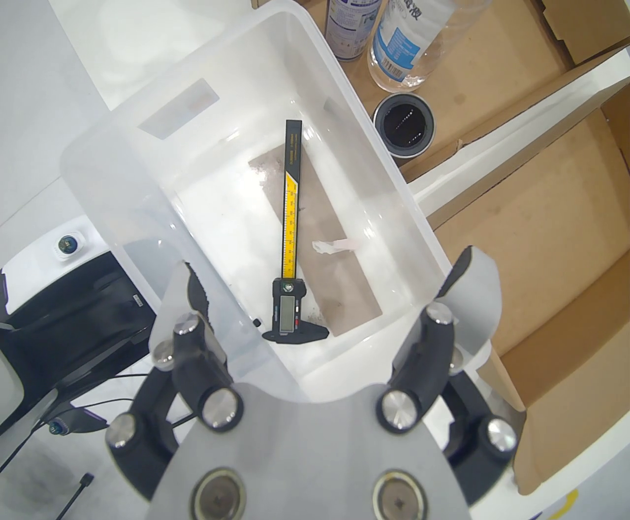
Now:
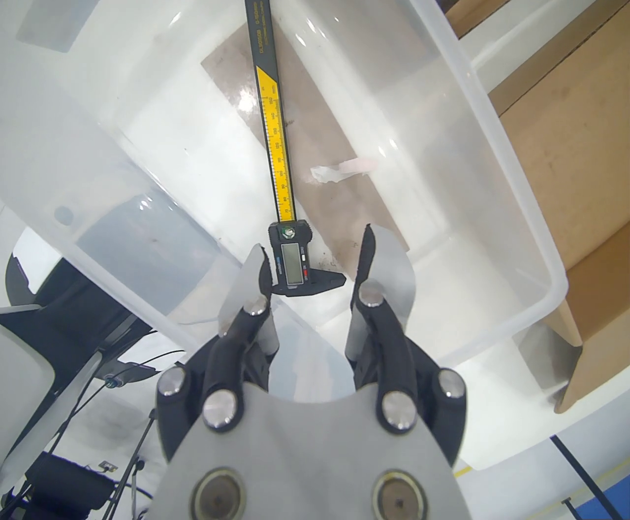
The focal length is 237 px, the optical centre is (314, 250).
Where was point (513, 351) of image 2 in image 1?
hidden
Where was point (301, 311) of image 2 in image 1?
[287, 360]
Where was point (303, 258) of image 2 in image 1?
[296, 309]
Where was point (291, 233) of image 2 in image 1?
[290, 288]
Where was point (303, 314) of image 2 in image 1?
[288, 363]
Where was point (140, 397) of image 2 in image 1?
[76, 455]
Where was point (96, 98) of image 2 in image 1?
[164, 168]
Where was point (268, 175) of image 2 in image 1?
[280, 243]
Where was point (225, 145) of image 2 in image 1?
[252, 216]
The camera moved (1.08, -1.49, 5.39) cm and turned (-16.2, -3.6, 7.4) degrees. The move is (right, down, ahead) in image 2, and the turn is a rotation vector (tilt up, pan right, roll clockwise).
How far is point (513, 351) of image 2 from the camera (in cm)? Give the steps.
Same point in image 1: hidden, so can't triangulate
Depth by eye ≈ 27.5 cm
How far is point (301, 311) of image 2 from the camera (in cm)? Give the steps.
Same point in image 1: (287, 360)
Lens distortion: small
With the camera's turn undone = (287, 360) rotated by (16.2, 3.6, -7.4) degrees = (313, 288)
Disparity in y = 288 - 311 = -23 px
Pixels from centre = 288 - 250 = 38 px
Depth = (focal length · move down - pixels from centre · move ahead) / disparity = (237 · (-1.49) - 38 · 5.39) / (-23) = (-353.13 - 204.82) / (-23) = -557.95 / (-23) = 24.3 cm
